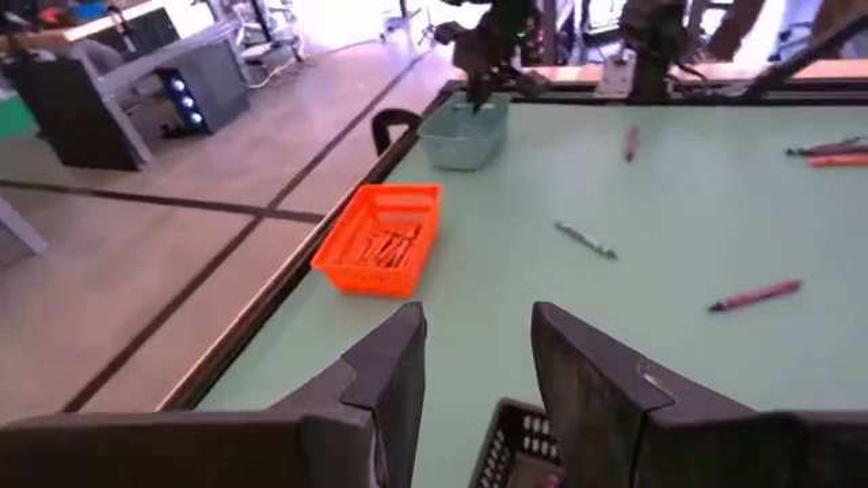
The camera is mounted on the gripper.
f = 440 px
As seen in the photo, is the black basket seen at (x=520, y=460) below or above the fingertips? below
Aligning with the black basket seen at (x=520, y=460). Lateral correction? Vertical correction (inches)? 2.1 inches right, 8.4 inches down
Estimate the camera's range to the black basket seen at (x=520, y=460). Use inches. 13.3 inches
